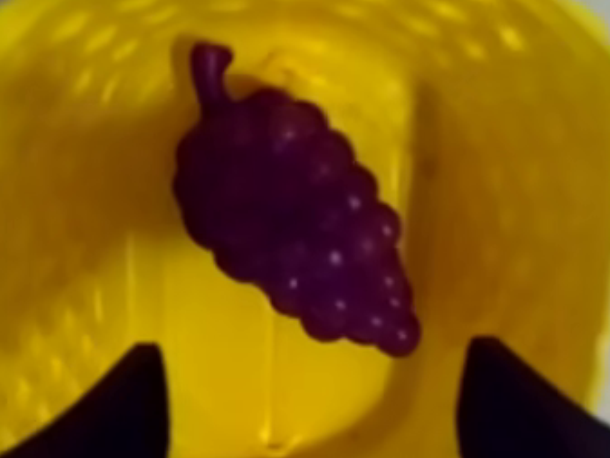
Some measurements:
the yellow basket at (51, 33) depth	19.4 cm
the surface at (156, 118) depth	28.4 cm
the surface at (592, 390) depth	19.2 cm
the surface at (8, 190) depth	20.5 cm
